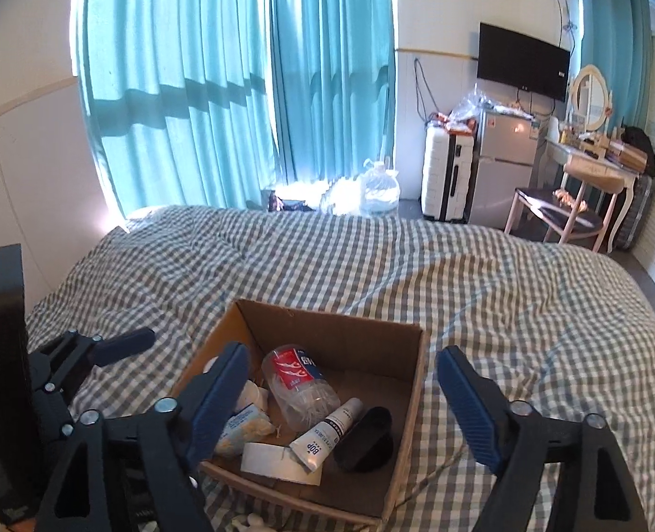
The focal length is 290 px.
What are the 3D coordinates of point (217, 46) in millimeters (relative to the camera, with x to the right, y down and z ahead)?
(-613, -1179, 1177)

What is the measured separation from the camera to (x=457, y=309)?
0.407 m

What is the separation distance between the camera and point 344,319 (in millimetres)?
294

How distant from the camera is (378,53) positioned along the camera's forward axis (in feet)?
5.566

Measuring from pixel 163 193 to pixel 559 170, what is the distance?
2.401 m

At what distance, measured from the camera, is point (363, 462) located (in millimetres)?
260

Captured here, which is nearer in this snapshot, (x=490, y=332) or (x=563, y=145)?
(x=490, y=332)

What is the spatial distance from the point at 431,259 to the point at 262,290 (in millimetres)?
286

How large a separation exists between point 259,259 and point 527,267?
50.6cm

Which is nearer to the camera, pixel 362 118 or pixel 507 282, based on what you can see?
pixel 507 282

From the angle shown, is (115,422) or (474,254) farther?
(474,254)

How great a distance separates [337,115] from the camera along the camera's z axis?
2040 mm

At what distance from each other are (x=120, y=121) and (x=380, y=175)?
136.1cm

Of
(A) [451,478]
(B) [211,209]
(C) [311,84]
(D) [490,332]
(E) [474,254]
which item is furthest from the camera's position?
(C) [311,84]

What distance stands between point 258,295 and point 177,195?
1.009 meters

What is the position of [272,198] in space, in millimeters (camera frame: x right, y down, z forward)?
(-400, -486, 2079)

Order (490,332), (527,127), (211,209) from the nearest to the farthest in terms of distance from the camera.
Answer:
(490,332) → (211,209) → (527,127)

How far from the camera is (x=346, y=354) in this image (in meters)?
0.330

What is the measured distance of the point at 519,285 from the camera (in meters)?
0.434

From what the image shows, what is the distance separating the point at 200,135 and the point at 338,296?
127.0 cm

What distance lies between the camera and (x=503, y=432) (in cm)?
6.3

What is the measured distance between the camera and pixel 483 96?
1.498 meters

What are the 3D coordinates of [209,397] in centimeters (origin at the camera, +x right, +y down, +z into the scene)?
(-4.0, 4.4, 8.6)
